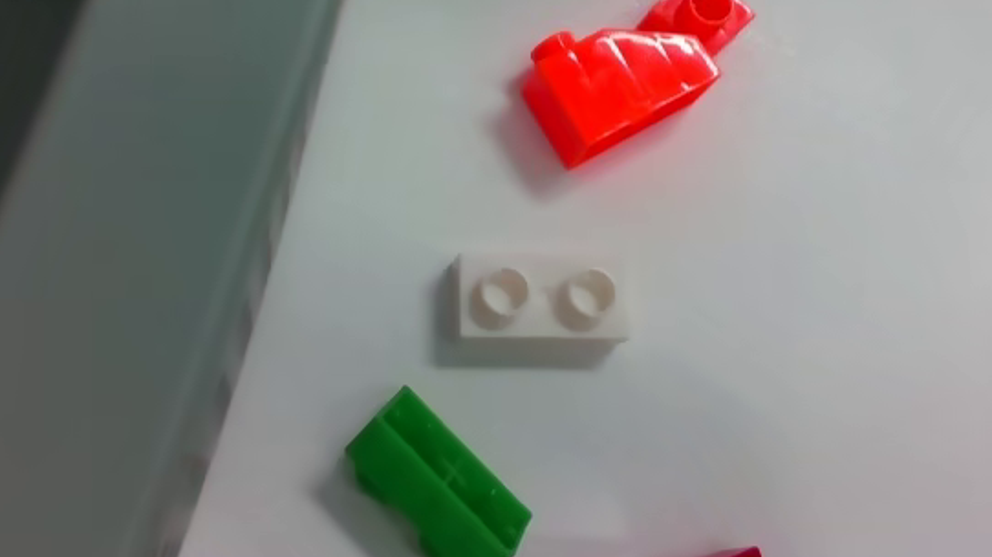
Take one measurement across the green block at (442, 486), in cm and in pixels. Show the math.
Actual span ≈ 1.6 cm
Opposite edges: (408, 520), (475, 454)
Apparent span = √((475 - 408)² + (520 - 454)²) = 94 px
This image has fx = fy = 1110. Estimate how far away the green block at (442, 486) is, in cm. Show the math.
Distance = focal length · actual span / apparent span = 1110 · 1.6 / 94 = 18.9 cm
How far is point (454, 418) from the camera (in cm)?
20.4
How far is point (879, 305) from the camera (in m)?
0.22
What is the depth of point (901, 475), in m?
0.21
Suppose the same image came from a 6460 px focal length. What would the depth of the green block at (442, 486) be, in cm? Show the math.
Distance = focal length · actual span / apparent span = 6460 · 1.6 / 94 = 110.0 cm
